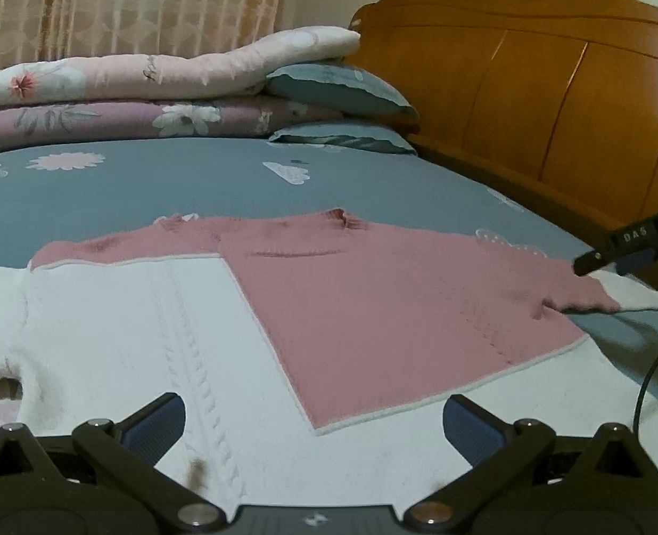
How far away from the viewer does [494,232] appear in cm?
59.5

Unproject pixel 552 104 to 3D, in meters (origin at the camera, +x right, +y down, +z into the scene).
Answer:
(0.513, -0.385, 0.756)

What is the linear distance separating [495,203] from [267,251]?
0.589 m

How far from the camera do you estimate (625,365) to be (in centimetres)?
29.6

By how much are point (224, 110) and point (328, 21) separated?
1.392 m

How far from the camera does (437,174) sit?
918 mm

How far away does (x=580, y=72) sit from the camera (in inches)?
27.43

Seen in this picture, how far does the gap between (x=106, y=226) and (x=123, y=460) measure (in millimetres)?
355

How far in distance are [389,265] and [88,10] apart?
7.564 feet

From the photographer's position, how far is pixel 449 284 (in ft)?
1.199

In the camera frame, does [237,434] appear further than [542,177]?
No

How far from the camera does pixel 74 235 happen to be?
1.098 ft

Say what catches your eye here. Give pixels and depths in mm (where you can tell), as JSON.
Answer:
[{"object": "black cable", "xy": [656, 363]}, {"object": "blue-grey flowered sheet", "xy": [160, 189], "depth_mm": 486}, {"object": "wooden headboard", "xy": [533, 104], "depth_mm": 803}, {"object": "cuff", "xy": [639, 296], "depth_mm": 461}]

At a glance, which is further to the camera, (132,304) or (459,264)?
(459,264)

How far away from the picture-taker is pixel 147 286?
0.901ft

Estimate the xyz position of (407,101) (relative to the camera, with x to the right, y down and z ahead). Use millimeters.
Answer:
(235, -497, 1098)

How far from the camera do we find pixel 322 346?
0.251 metres
